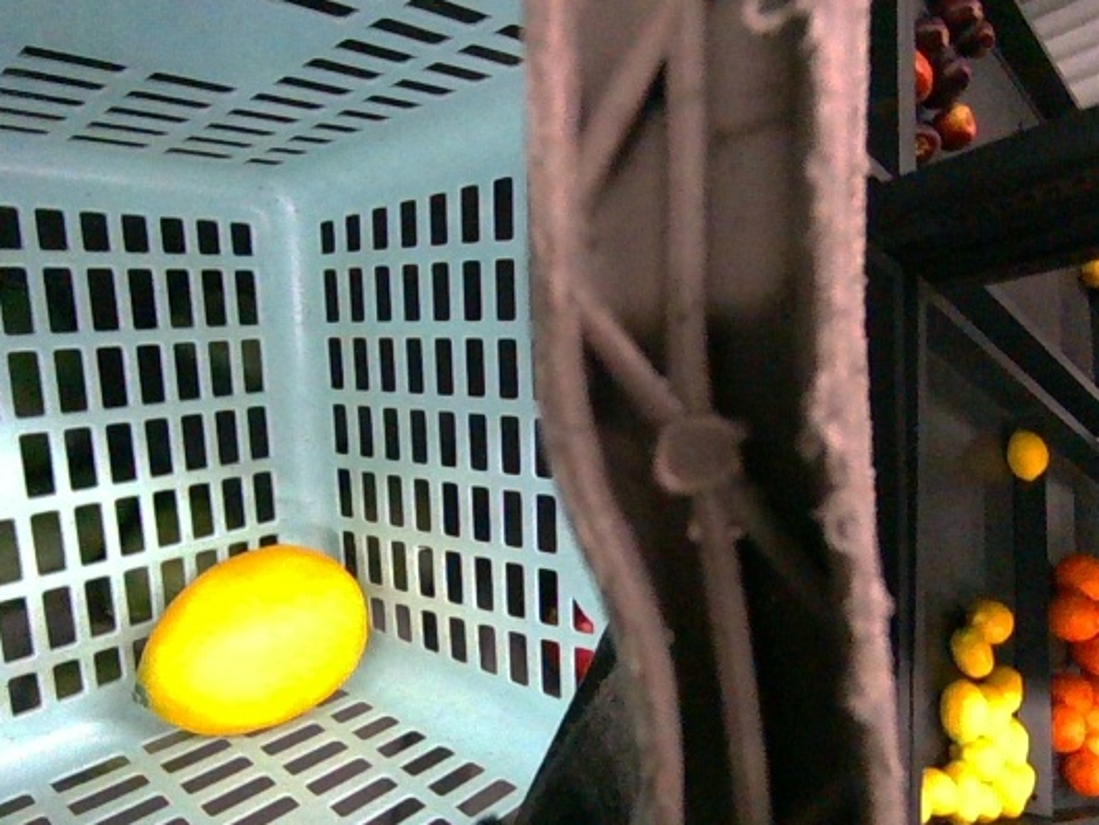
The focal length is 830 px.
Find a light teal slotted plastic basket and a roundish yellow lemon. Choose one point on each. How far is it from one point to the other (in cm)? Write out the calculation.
Light teal slotted plastic basket: at (98, 248), depth: about 27.6 cm
Roundish yellow lemon: at (252, 638), depth: about 29.7 cm
Difference across the image: about 14.1 cm
Depth difference = 29.7 - 27.6 = 2.1 cm
Total distance = sqrt(difference across the image^2 + depth difference^2) = sqrt(14.1^2 + 2.1^2) = 14.3 cm
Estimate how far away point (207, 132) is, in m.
0.260
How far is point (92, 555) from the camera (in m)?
0.289
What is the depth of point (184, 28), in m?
0.190
